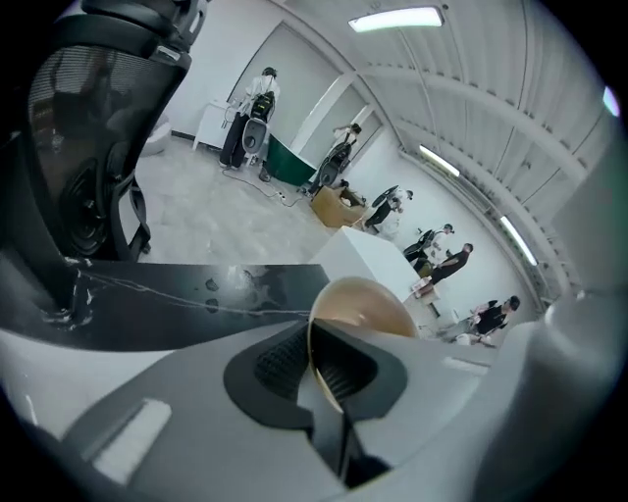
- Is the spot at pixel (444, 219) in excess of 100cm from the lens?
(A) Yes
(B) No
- A
